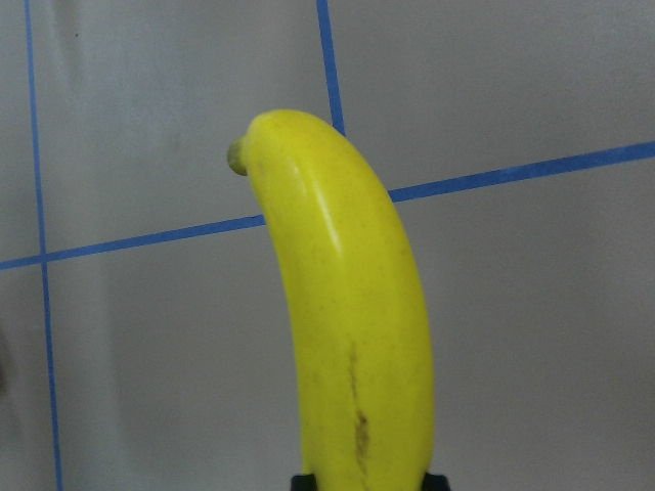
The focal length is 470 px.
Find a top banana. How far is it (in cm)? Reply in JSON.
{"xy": [351, 281], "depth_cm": 11.4}
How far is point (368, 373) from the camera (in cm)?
11.2
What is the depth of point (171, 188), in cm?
47.5
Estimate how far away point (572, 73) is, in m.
0.319
